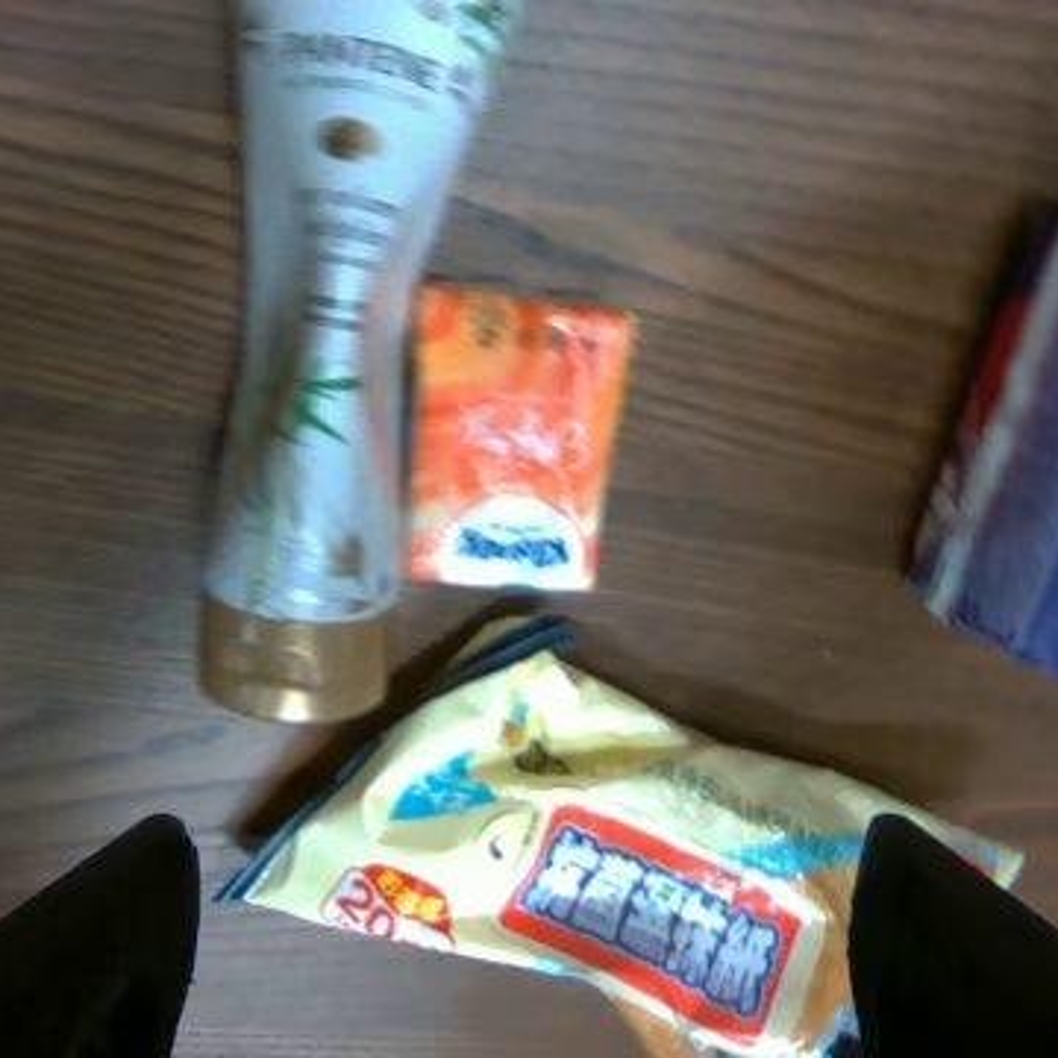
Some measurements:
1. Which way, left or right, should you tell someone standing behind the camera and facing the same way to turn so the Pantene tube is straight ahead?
Left
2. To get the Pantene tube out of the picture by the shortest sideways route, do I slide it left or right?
Left
